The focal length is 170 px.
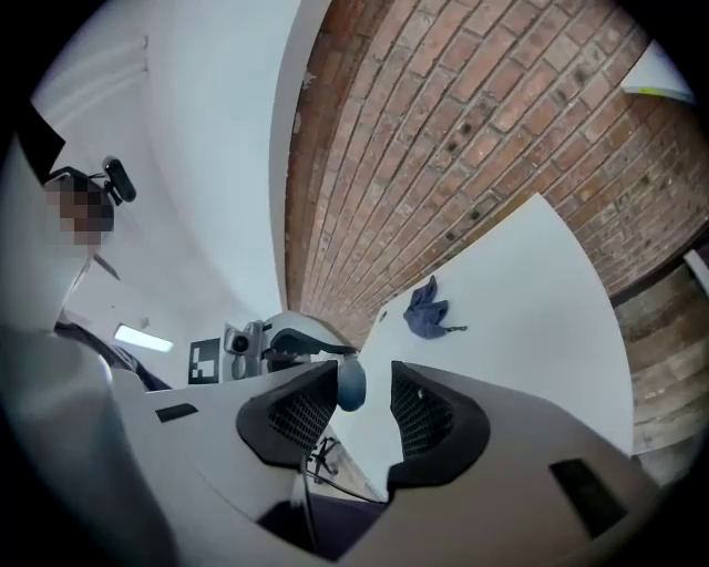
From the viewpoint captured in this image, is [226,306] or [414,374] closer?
[414,374]

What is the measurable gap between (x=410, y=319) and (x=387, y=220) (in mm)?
356

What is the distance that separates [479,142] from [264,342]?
23.00 inches

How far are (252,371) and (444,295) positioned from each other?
0.43 metres

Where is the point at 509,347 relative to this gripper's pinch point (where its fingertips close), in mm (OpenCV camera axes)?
(216, 40, 75)

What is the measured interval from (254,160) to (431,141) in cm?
55.9

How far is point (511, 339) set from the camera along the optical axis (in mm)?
185

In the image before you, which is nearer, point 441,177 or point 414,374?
point 414,374

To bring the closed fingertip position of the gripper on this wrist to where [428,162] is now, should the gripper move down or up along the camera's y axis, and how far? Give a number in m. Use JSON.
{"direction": "up", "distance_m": 0.380}

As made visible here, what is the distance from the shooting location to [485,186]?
1.167ft

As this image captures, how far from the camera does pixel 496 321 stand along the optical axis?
0.741 feet

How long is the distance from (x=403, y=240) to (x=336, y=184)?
0.33 m

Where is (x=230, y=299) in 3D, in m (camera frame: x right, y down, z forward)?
(-2.863, 0.399, 3.131)

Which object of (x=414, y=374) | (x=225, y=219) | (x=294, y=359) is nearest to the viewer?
(x=414, y=374)

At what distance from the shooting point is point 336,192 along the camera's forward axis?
58.1 cm

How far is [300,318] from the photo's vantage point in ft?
0.53

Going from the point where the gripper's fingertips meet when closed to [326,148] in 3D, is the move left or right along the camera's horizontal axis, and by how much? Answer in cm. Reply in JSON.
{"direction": "left", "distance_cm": 10.9}

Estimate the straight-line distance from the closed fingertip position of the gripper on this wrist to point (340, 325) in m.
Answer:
1.57

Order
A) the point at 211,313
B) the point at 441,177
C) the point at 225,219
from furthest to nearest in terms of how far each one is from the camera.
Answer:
the point at 211,313 → the point at 225,219 → the point at 441,177

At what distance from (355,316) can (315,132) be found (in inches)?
46.07

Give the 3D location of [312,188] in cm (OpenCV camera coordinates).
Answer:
(-19.4, -37.3, 60.9)

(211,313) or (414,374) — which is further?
(211,313)

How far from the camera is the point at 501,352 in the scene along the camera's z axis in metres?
0.19

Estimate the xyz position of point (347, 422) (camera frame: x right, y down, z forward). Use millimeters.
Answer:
(-46, 464, 453)

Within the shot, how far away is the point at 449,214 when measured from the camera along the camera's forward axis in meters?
0.47

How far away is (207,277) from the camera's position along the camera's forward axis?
2.35 m

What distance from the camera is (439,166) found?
1.247ft
